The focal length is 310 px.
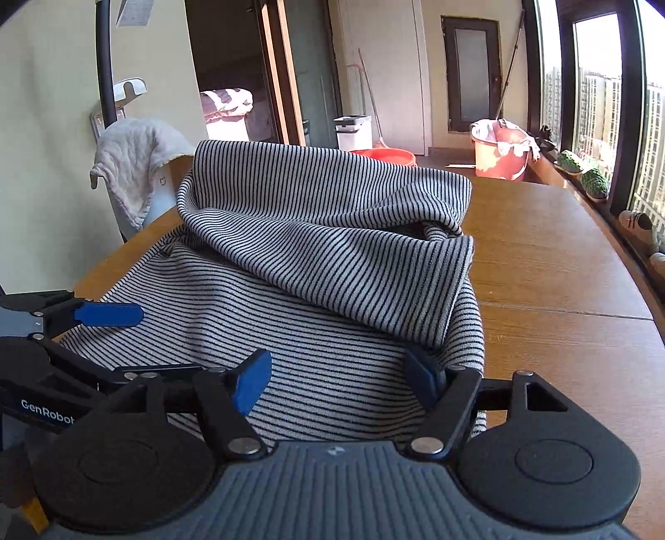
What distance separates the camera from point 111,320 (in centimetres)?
17.8

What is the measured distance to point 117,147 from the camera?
367mm

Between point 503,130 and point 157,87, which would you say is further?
point 503,130

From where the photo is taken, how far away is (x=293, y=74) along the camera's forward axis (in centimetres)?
142.2

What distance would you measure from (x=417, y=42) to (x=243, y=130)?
145.1 cm

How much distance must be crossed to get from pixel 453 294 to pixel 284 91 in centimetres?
170.4

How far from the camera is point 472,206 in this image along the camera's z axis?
315mm

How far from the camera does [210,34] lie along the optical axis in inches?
48.85

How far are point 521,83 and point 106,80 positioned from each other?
251.7 centimetres

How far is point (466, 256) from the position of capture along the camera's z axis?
5.58 inches

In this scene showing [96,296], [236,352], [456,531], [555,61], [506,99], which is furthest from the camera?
[506,99]

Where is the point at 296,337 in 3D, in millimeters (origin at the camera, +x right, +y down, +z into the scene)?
(-21, 30, 165)

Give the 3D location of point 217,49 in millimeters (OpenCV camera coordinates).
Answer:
(-686, -1349, 1324)

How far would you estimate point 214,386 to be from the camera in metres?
0.081

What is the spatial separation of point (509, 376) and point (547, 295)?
0.278ft

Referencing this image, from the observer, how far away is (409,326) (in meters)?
0.149

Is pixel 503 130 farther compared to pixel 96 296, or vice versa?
pixel 503 130

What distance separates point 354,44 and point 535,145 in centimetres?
149.5

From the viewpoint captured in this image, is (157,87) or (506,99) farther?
(506,99)

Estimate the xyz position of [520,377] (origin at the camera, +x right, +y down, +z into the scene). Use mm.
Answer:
(58, 30, 81)

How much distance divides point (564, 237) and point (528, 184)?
149 millimetres

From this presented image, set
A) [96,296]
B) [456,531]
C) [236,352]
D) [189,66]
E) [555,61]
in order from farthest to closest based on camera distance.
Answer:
[555,61] → [189,66] → [96,296] → [236,352] → [456,531]

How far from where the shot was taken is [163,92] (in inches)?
25.59
